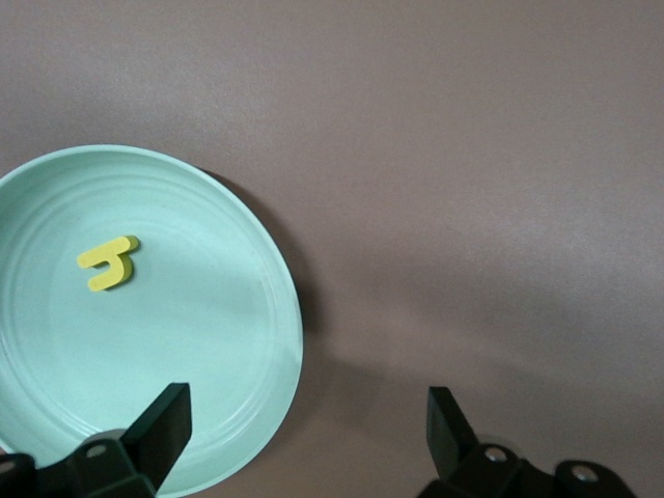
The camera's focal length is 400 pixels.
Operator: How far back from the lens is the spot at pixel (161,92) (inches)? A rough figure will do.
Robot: 9 inches
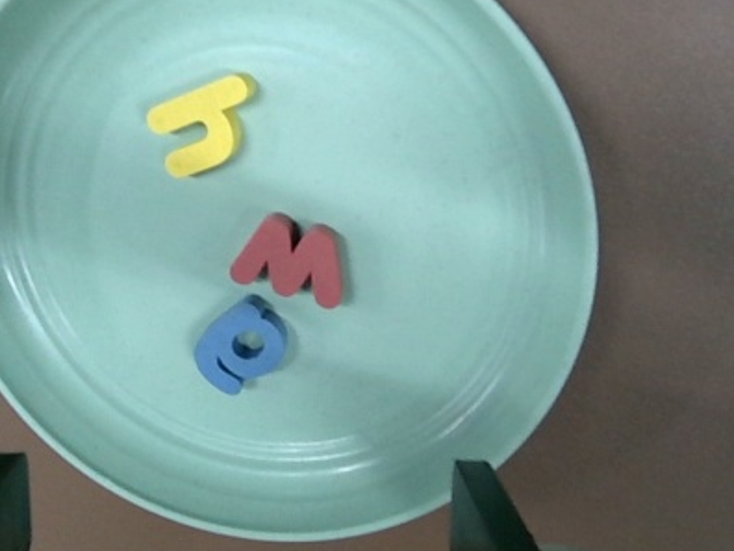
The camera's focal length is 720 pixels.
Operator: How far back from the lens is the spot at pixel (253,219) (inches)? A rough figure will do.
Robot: 9 inches
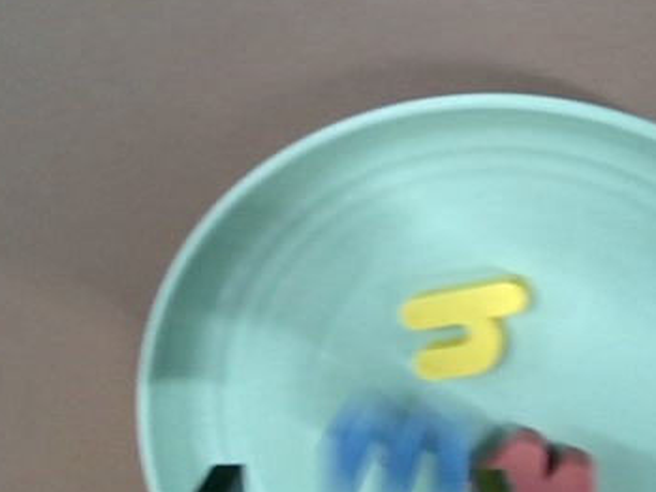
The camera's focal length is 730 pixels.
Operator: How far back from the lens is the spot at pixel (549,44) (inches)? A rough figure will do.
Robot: 7 inches
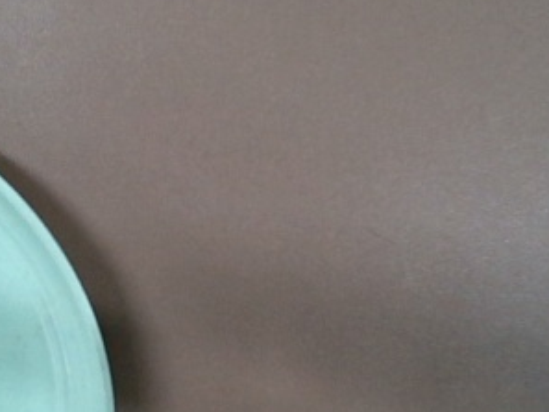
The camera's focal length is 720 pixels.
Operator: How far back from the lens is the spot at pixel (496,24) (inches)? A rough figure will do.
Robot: 9 inches
